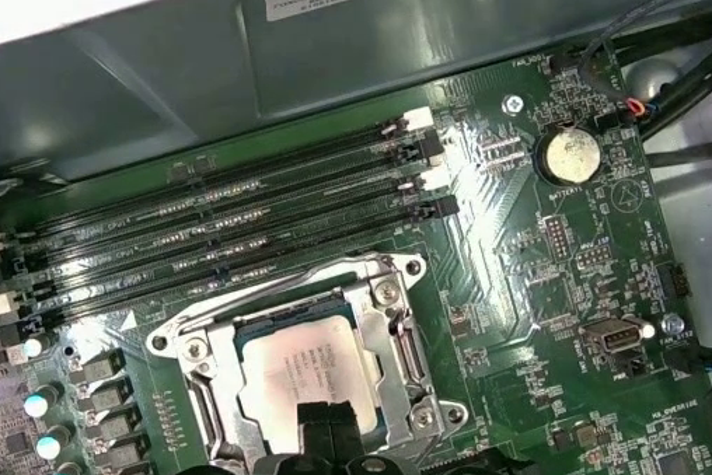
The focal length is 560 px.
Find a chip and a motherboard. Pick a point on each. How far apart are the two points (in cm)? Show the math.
Chip: pixel (676, 467), depth ≈ 20.4 cm
Motherboard: pixel (442, 257), depth ≈ 20.2 cm
Offset in the image plane ≈ 11.8 cm
Depth offset = 20.4 - 20.2 = 0.2 cm
Total distance = √(offset in the image plane² + depth offset²) = √(11.8² + 0.2²) = 11.8 cm
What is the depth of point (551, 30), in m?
0.183
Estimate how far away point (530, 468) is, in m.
0.188
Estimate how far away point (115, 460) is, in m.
0.189
